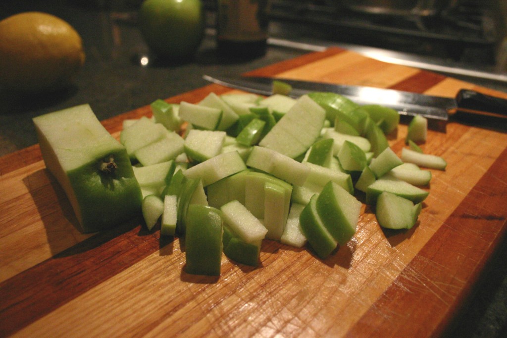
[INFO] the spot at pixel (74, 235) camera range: 9.0 inches
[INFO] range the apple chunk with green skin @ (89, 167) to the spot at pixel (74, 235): 1.5 inches
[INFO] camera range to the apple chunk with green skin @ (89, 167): 8.7 inches
